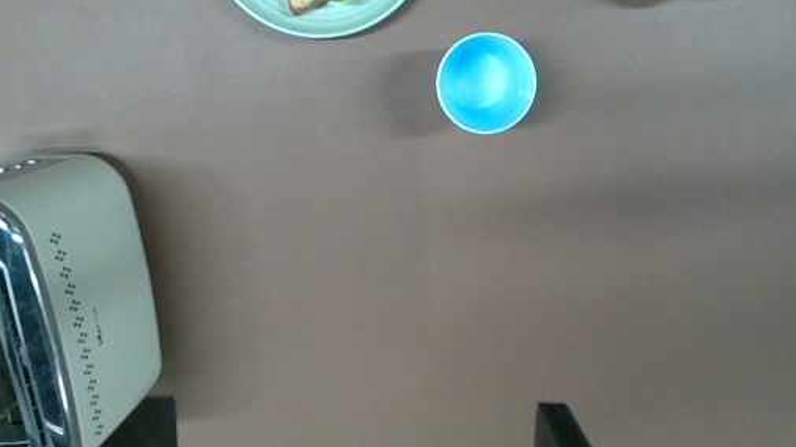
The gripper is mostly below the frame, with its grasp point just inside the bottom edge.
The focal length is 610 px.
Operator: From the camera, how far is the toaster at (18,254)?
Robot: Roughly 0.413 m.
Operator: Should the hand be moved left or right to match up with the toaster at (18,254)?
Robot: Left.
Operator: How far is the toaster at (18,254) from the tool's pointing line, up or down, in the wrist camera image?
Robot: Up by 0.007 m.
